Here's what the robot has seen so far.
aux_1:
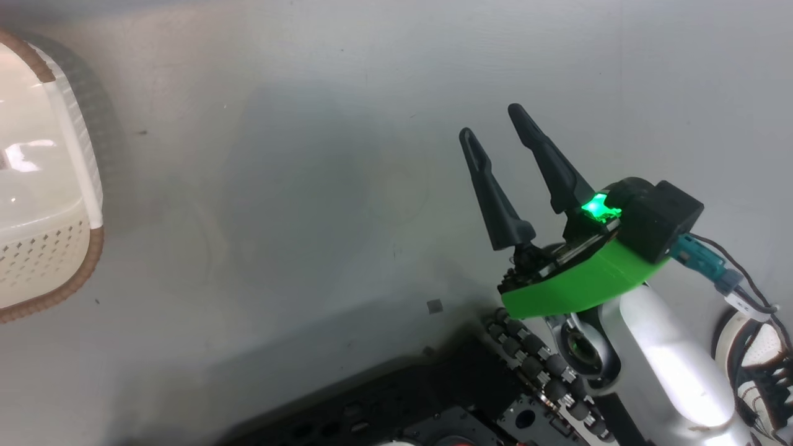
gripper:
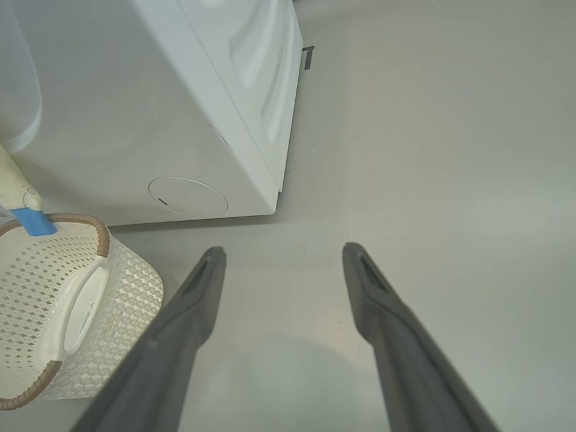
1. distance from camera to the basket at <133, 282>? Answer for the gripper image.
385 mm
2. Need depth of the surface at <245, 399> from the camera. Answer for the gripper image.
348 mm
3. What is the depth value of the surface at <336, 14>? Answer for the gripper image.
709 mm
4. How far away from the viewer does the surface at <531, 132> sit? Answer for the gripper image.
406 mm
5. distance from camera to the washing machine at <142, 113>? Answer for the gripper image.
279 mm
